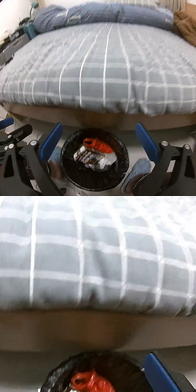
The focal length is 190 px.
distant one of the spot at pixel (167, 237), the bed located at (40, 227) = the spot at pixel (167, 237)
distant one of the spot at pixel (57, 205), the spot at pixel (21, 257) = the spot at pixel (57, 205)
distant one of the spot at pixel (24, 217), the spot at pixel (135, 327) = the spot at pixel (135, 327)
